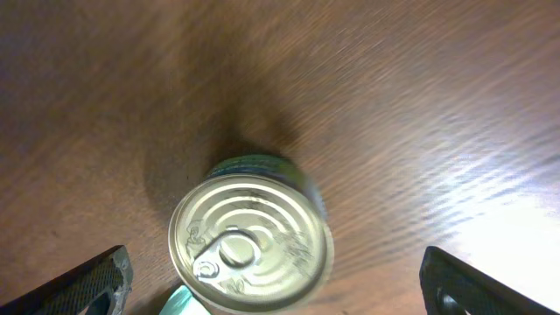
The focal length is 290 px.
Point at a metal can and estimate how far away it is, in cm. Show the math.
Position in the image: (251, 250)
Endpoints: (170, 255), (325, 218)
Span in pixels = √((325 - 170)² + (255 - 218)²) = 159 px
Real span ≈ 7.6 cm
Depth = focal length · real span / span in pixels = 290 · 7.6 / 159 = 13.9 cm
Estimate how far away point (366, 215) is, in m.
0.156
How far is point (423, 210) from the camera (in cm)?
15.2
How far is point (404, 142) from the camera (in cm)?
14.3
